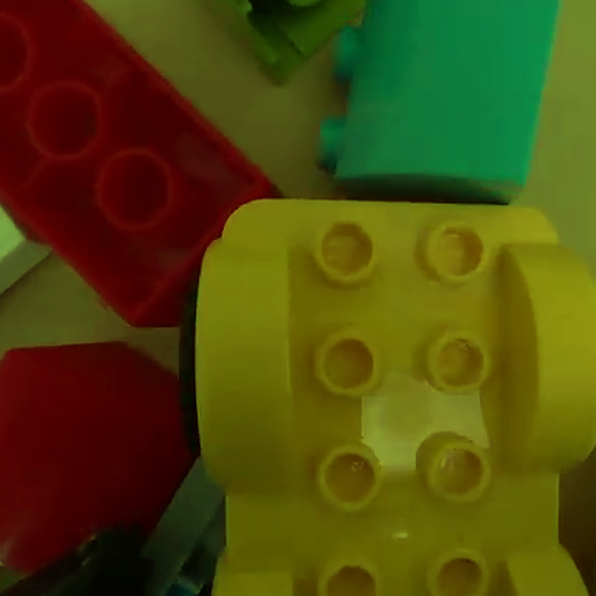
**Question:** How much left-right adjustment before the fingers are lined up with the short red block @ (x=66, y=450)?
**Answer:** Left 5 centimeters.

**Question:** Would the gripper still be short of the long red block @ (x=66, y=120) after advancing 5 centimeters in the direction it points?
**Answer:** No.

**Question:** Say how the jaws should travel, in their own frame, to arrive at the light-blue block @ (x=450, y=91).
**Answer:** Right 1 centimeter, up 7 centimeters, forward 2 centimeters.

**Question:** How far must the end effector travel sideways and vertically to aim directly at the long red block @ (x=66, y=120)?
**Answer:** Left 5 centimeters, up 7 centimeters.

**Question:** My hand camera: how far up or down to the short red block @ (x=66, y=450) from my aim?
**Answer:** Up 2 centimeters.

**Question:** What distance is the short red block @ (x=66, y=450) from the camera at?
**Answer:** 9 centimeters.

